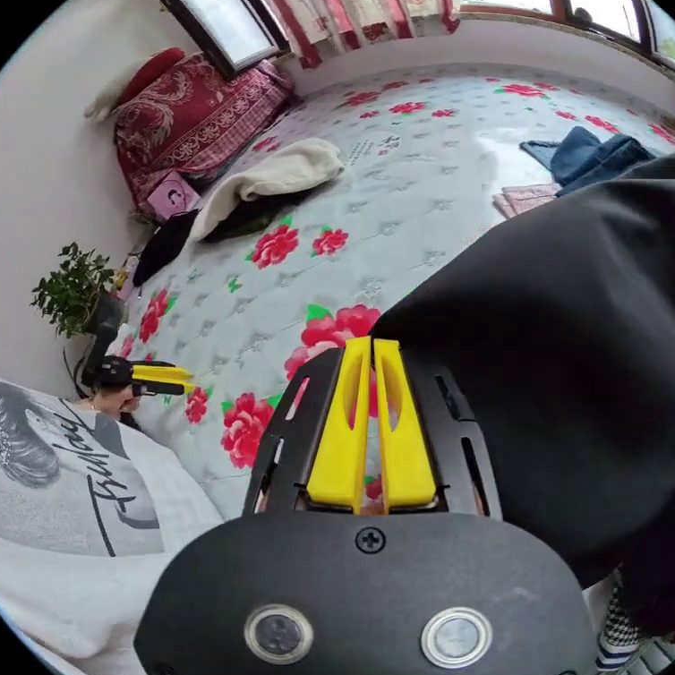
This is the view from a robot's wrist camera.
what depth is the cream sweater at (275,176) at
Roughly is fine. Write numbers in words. forty-eight centimetres
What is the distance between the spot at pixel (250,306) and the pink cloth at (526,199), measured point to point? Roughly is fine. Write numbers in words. fifty centimetres
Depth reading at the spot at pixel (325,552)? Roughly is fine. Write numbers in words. four centimetres
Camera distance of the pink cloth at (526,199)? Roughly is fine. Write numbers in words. twenty-eight centimetres
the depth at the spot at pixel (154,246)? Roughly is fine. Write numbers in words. seventy-six centimetres
